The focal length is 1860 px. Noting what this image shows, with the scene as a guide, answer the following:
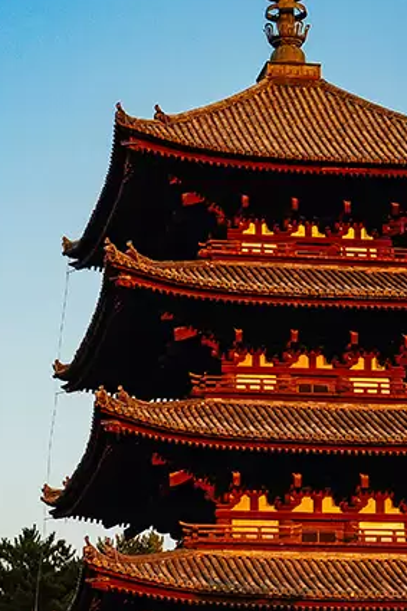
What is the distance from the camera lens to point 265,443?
131 ft

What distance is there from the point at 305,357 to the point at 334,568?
219 inches

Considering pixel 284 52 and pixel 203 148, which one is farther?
pixel 284 52

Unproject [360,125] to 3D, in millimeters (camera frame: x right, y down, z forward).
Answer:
(3940, -4520, 46599)

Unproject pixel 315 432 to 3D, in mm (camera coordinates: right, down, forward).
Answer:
(2442, 2754, 40458)

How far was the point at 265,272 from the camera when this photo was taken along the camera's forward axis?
43220 mm

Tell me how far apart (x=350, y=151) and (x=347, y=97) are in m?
4.89

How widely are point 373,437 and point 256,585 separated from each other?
429cm

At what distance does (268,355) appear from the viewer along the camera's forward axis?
43214mm

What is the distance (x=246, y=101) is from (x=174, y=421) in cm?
1079

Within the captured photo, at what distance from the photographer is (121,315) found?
43516 millimetres

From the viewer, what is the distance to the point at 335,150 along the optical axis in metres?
44.4

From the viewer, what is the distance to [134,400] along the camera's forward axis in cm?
4003

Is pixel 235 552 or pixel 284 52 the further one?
pixel 284 52

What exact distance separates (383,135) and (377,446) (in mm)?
9196

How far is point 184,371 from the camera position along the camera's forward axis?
145 ft

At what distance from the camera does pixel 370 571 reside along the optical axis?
40.1 m

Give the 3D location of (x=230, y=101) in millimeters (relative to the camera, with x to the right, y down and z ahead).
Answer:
(691, -5163, 46932)

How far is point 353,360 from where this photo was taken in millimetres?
43472

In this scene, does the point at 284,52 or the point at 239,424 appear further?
the point at 284,52

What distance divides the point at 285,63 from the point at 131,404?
45.9ft
